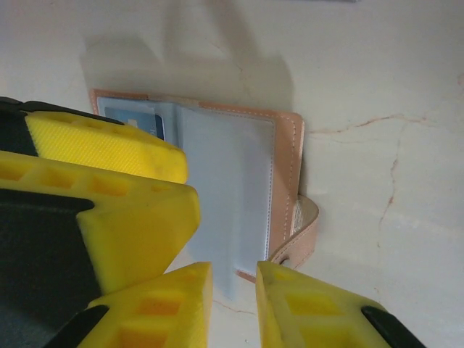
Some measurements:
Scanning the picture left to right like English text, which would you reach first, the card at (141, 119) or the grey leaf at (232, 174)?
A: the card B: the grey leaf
A
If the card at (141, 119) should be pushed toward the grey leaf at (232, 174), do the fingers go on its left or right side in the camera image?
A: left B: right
A
